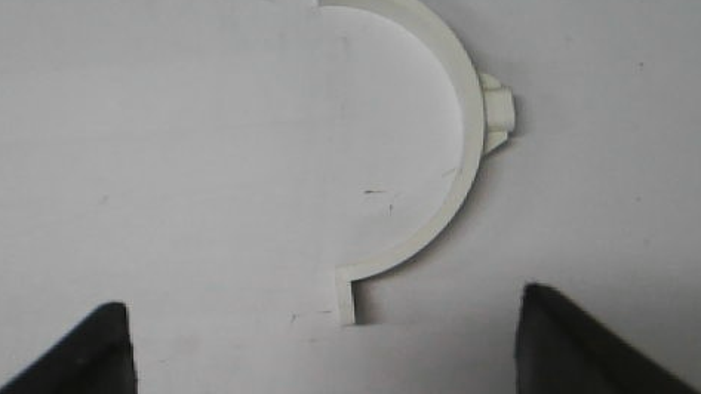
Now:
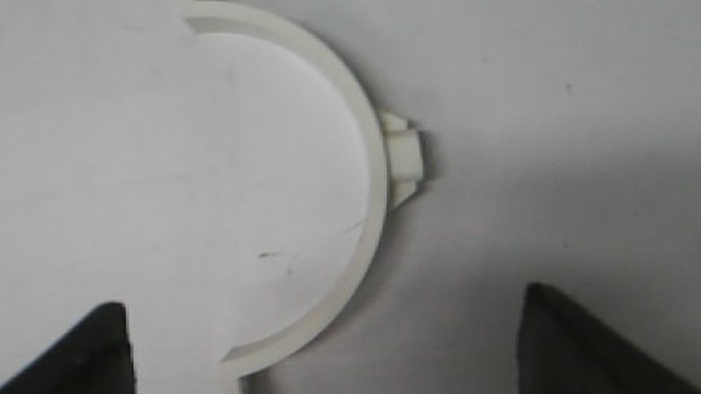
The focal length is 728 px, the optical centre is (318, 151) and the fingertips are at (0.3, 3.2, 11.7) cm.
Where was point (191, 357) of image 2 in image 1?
[303, 273]
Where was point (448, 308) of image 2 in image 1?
[530, 245]
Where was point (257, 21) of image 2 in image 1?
out of view
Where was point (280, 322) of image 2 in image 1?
[383, 246]
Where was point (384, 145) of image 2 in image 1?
[482, 98]
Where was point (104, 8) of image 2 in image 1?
out of view
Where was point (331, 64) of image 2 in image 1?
[439, 31]
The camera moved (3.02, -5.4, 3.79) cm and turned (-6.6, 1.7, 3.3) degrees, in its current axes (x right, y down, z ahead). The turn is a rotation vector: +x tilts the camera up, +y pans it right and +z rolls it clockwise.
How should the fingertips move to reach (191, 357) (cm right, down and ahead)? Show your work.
Same point in image 1: (303, 273)
Lens distortion: small
Without the rotation = (303, 273) rotated by (6.6, -1.7, -3.3) degrees = (286, 189)
Disparity in y = 189 - 357 = -168 px
Pixels from centre = 189 - 151 = 38 px
Depth = (focal length * move down - pixels from centre * move ahead) / disparity = (728 * (-5.4) - 38 * 3.79) / (-168) = (-3931.2 - 144.02) / (-168) = -4075.22 / (-168) = 24.3 cm
Right of the camera = (x - centre x) * depth / focal length = (191 - 318) * 24.3 / 728 = -4.2 cm
Down from the camera = (y - centre y) * depth / focal length = (357 - 151) * 24.3 / 728 = 6.9 cm
From the fingertips = (right, down, depth) - fingertips = (-4.2, 6.9, 24.3) - (0.3, 3.2, 11.7) = (-4.5, 3.7, 12.6) cm
Between the fingers? no
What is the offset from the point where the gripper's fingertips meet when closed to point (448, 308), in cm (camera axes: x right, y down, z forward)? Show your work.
Same point in image 1: (530, 245)
Lens distortion: small
Without the rotation = (530, 245) rotated by (6.6, -1.7, -3.3) degrees = (508, 149)
Disparity in y = 149 - 308 = -159 px
Pixels from centre = 149 - 151 = -2 px
Depth = (focal length * move down - pixels from centre * move ahead) / disparity = (728 * (-5.4) - (-2) * 3.79) / (-159) = (-3931.2 - (-7.58)) / (-159) = -3923.62 / (-159) = 24.7 cm
Right of the camera = (x - centre x) * depth / focal length = (448 - 318) * 24.7 / 728 = 4.4 cm
Down from the camera = (y - centre y) * depth / focal length = (308 - 151) * 24.7 / 728 = 5.3 cm
From the fingertips = (right, down, depth) - fingertips = (4.4, 5.3, 24.7) - (0.3, 3.2, 11.7) = (4.1, 2.1, 13.0) cm
Between the fingers? no
